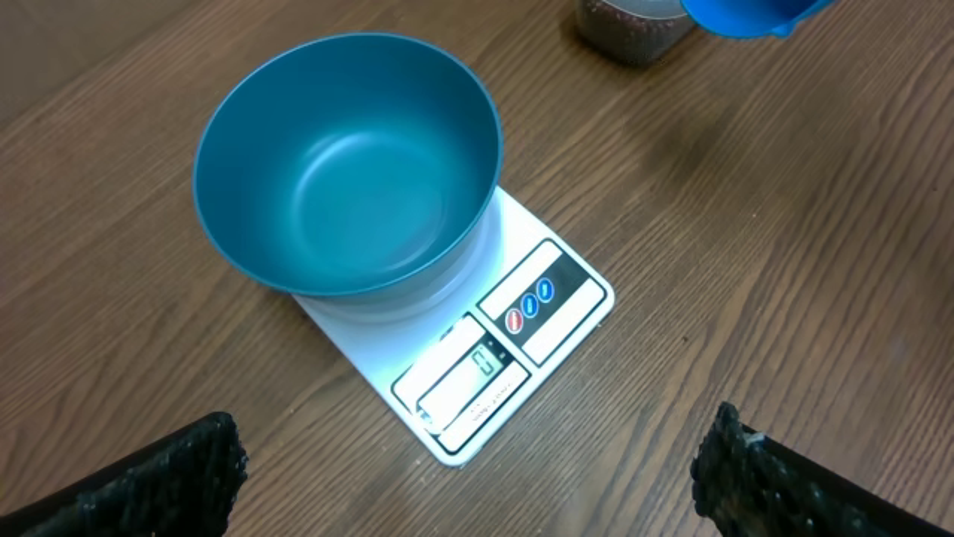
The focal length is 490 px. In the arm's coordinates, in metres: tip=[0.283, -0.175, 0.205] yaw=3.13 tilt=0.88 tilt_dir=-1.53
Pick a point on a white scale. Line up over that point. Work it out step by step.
White scale: at (455, 342)
Spot straight below the gripper: (494, 471)
Gap right in the image ≈ -0.023 m
Gap up in the image ≈ 0.073 m
Image right, in the arm's axes = (cos(yaw), sin(yaw)) = (cos(3.13), sin(3.13)) = (-1.000, 0.012)
Image up, in the arm's axes = (-sin(yaw), cos(yaw)) = (-0.012, -1.000)
Move = gap right × image right + gap up × image up = -0.023 × (-1.000, 0.012) + 0.073 × (-0.012, -1.000) = (0.022, -0.073) m
Target = tip + move = (0.283, -0.175) + (0.022, -0.073) = (0.305, -0.248) m
Length of the move = √(0.022² + (-0.073)²) = 0.076 m
Lined up before moving (within 0.02 m)? 0.076 ≥ 0.02, so no
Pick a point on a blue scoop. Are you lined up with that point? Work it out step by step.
Blue scoop: at (731, 23)
Spot straight below the gripper: (494, 471)
Gap right in the image ≈ 0.126 m
Gap up in the image ≈ 0.210 m
Image right, in the arm's axes = (cos(yaw), sin(yaw)) = (cos(3.13), sin(3.13)) = (-1.000, 0.012)
Image up, in the arm's axes = (-sin(yaw), cos(yaw)) = (-0.012, -1.000)
Move = gap right × image right + gap up × image up = 0.126 × (-1.000, 0.012) + 0.210 × (-0.012, -1.000) = (-0.129, -0.208) m
Target = tip + move = (0.283, -0.175) + (-0.129, -0.208) = (0.154, -0.383) m
Length of the move = √((-0.129)² + (-0.208)²) = 0.245 m
Lined up (within 0.02 m)? 0.245 ≥ 0.02, so no
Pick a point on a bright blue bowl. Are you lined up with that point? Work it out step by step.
Bright blue bowl: at (349, 158)
Spot straight below the gripper: (494, 471)
Gap right in the image ≈ -0.097 m
Gap up in the image ≈ 0.194 m
Image right, in the arm's axes = (cos(yaw), sin(yaw)) = (cos(3.13), sin(3.13)) = (-1.000, 0.012)
Image up, in the arm's axes = (-sin(yaw), cos(yaw)) = (-0.012, -1.000)
Move = gap right × image right + gap up × image up = -0.097 × (-1.000, 0.012) + 0.194 × (-0.012, -1.000) = (0.095, -0.195) m
Target = tip + move = (0.283, -0.175) + (0.095, -0.195) = (0.378, -0.370) m
Length of the move = √(0.095² + (-0.195)²) = 0.217 m
Lined up (within 0.02 m)? 0.217 ≥ 0.02, so no
